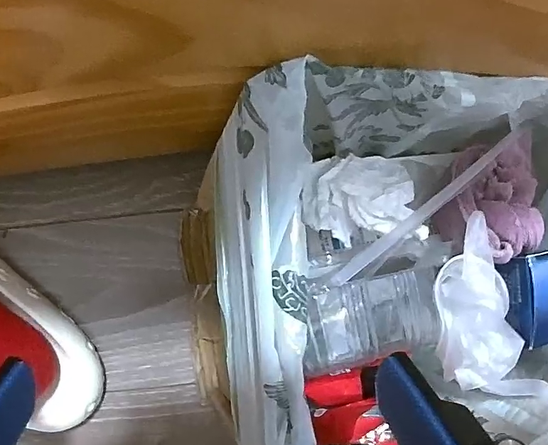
The distance from the camera to the spot at pixel x=500, y=335 is 199 mm.
Of the spot at pixel x=490, y=104 and the spot at pixel x=191, y=173, nearest the camera position is the spot at pixel x=490, y=104.
The distance from the camera to the spot at pixel x=202, y=10 comes out to 124 mm.
Checking the spot at pixel x=401, y=16 against the spot at pixel x=446, y=362, the one with less depth is the spot at pixel x=401, y=16.
